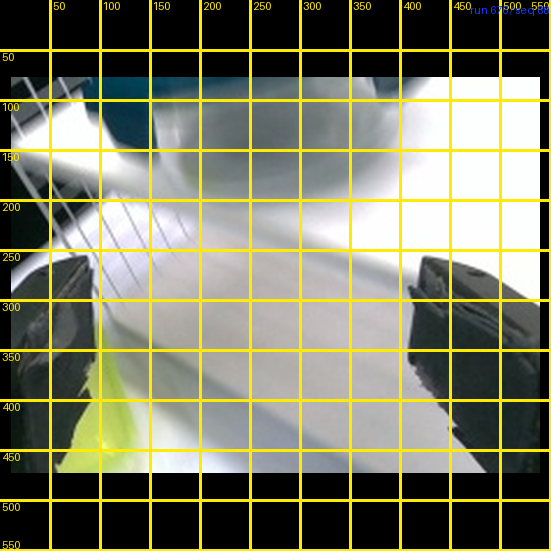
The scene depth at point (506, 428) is 8.1 cm.
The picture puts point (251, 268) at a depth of 47.9 cm.
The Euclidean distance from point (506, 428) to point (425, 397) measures 28.8 cm.
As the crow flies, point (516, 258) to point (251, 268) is 31.4 cm.
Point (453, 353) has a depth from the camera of 9.2 cm.
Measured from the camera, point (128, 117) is 19.2 cm away.
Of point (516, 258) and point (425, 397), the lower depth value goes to point (516, 258).
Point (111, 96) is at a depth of 19.3 cm.
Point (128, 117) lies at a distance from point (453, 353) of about 15.3 cm.
